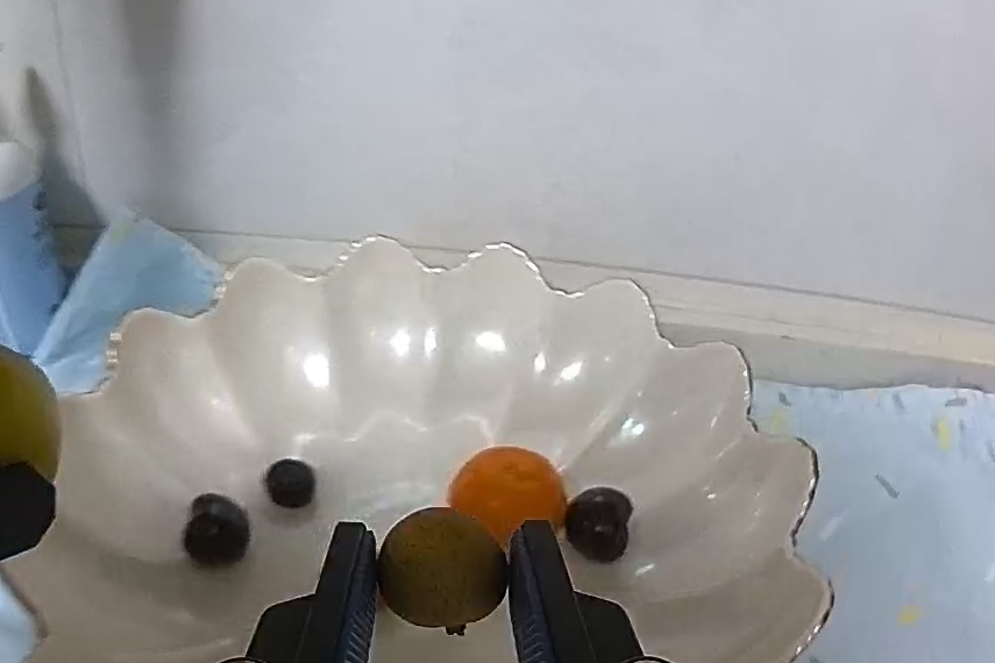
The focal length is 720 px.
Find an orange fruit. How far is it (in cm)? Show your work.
Position in the image: (505, 484)
Endpoints: (469, 460), (553, 525)
Size in pixels = √((553 − 469)² + (525 − 460)²) = 106 px
Real size ≈ 4.0 cm
Distance = focal length × real size / size in pixels = 720 × 4.0 / 106 = 27.2 cm
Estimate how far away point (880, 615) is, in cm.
24.4
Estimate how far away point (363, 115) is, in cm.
32.9
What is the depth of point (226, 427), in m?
0.312
